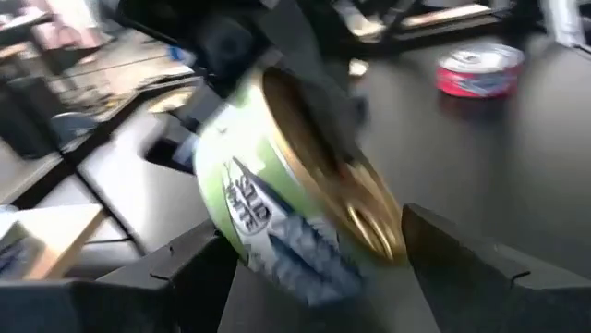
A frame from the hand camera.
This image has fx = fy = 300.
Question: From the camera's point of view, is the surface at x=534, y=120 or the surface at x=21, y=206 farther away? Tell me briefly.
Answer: The surface at x=21, y=206 is further away.

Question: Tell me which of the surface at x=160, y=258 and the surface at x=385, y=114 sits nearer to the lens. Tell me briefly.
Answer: It looks like the surface at x=160, y=258 is nearer.

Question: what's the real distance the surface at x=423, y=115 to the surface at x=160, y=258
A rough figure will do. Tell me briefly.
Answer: 31 cm or so.

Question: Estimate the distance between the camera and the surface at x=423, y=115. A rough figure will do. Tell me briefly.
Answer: Maybe 31 cm.

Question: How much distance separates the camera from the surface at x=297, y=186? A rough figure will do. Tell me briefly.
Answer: It's about 8 cm away.

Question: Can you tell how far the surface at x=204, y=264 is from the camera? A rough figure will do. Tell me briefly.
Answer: It's 7 cm away.

